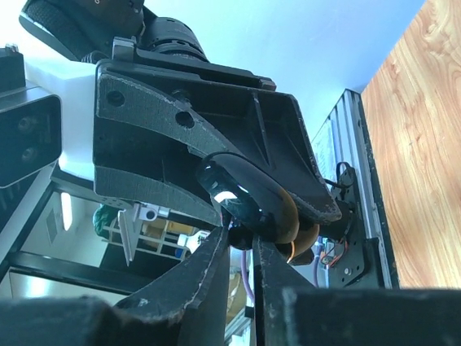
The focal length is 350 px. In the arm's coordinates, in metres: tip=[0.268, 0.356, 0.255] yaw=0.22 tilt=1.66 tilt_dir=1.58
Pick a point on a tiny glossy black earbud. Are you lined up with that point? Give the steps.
Tiny glossy black earbud: pixel (243, 189)
Going straight down, the gripper lands at: (302, 253)
Offset right in the picture ≈ 0.024 m (as if seen from straight overhead; perspective puts the point's pixel left of the landing spot)
Offset up in the picture ≈ -0.002 m
Picture right, in the arm's axes = (cos(yaw), sin(yaw)) = (cos(0.22), sin(0.22)) = (0.976, 0.218)
Picture up, in the arm's axes = (-sin(yaw), cos(yaw)) = (-0.218, 0.976)
Move = offset right × picture right + offset up × picture up = 0.024 × (0.976, 0.218) + (-0.002) × (-0.218, 0.976) = (0.024, 0.003) m
Goal = tip + move = (0.268, 0.356) + (0.024, 0.003) = (0.292, 0.359) m
Length of the move = √(0.024² + 0.003²) = 0.024 m
Lined up (within 0.02 m)? 0.024 ≥ 0.02, so no
